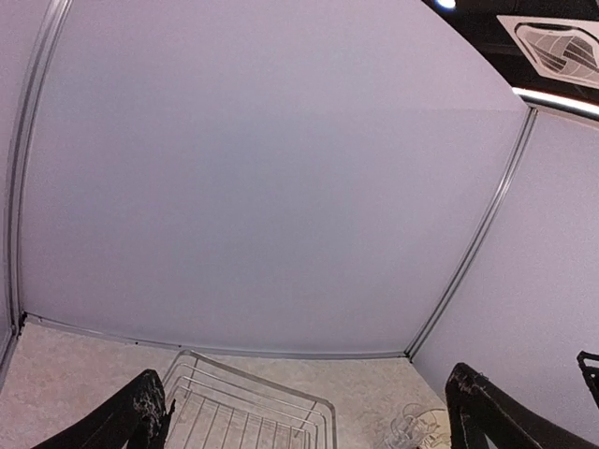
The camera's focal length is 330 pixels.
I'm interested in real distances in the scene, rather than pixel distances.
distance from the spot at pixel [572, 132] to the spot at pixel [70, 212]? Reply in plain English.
About 1.257 m apart.
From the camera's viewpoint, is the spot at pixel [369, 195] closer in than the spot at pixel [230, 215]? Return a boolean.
false
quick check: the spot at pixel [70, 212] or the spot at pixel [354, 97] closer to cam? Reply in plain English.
The spot at pixel [70, 212], I think.
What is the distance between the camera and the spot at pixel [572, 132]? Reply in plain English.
0.717 m from the camera.
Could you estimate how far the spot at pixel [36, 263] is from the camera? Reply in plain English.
The spot at pixel [36, 263] sits about 0.499 m away.
